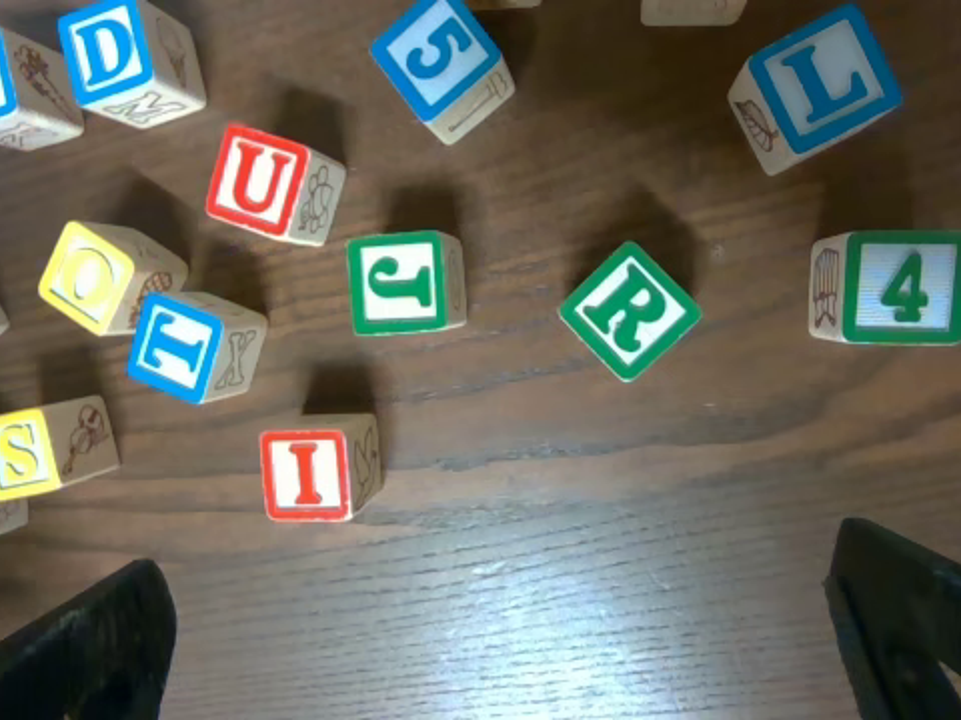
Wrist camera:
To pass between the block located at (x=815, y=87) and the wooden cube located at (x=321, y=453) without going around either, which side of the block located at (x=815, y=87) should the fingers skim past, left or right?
left
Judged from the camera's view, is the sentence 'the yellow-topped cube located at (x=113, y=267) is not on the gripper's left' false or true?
false
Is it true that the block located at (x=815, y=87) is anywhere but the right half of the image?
no
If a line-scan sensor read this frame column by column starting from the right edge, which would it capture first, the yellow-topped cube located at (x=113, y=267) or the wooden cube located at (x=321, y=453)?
the wooden cube
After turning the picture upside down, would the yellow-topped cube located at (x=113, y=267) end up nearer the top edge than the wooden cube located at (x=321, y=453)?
no
